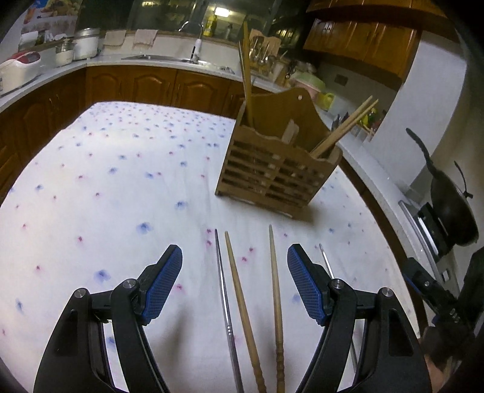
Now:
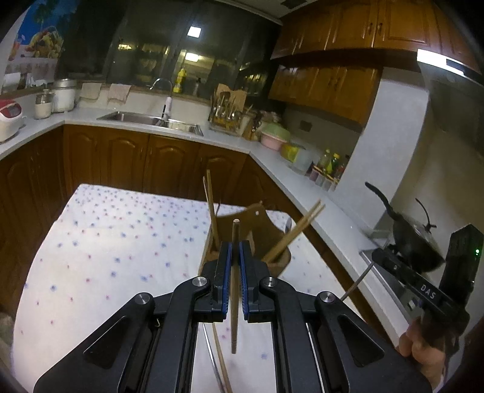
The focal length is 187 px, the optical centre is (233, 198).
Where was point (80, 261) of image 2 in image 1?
[79, 159]
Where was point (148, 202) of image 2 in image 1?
[170, 113]
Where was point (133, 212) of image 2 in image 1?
[151, 119]
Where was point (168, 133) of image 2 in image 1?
[198, 69]
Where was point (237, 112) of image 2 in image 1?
[271, 56]
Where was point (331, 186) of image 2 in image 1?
[367, 137]
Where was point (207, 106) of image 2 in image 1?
[239, 50]
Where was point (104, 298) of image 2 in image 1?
[94, 195]
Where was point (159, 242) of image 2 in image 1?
[177, 143]
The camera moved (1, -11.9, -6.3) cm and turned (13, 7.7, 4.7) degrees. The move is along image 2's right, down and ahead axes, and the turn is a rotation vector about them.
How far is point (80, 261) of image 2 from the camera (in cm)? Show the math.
Match in image 1: (79, 159)
Lens distortion: too large to triangulate
Estimated depth ≈ 26.5 cm
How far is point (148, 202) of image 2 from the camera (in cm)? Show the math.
Match in image 1: (170, 113)
Lens distortion: too large to triangulate
Estimated depth ≈ 51.0 cm
